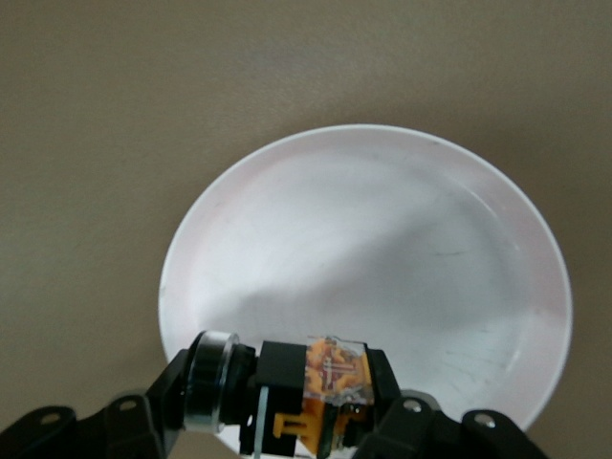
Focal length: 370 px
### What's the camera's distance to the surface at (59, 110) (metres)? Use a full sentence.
The image puts the surface at (59, 110) at a depth of 0.176 m.

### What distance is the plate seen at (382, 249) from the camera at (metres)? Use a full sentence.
The distance between the lens and the plate seen at (382, 249) is 0.177 m.

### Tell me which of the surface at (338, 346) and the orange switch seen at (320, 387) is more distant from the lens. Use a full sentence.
Seen from the camera, of the surface at (338, 346) and the orange switch seen at (320, 387) the further one is the surface at (338, 346).

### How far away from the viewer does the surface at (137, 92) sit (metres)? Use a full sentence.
The camera sees the surface at (137, 92) at a depth of 0.170 m.

